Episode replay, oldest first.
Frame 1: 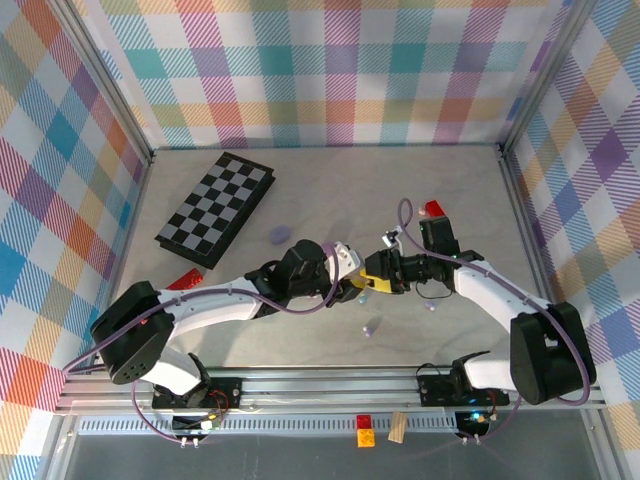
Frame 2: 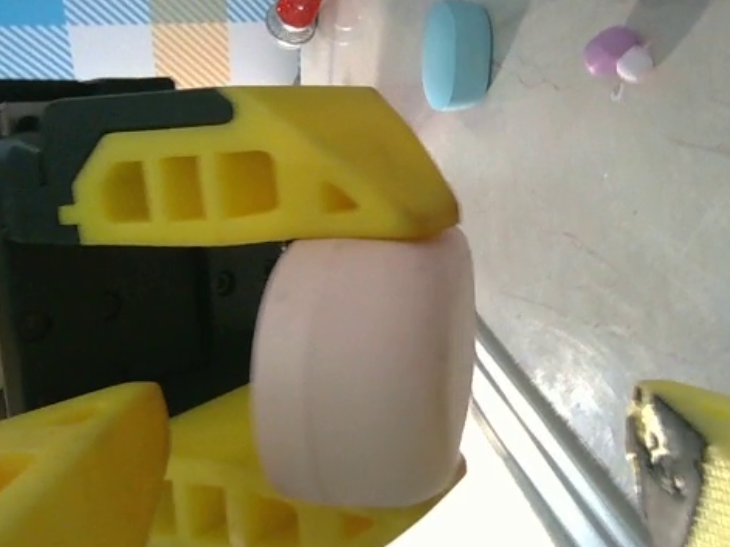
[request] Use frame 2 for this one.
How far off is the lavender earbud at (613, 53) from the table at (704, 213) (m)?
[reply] 0.066
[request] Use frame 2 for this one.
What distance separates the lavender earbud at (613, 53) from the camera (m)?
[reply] 0.224
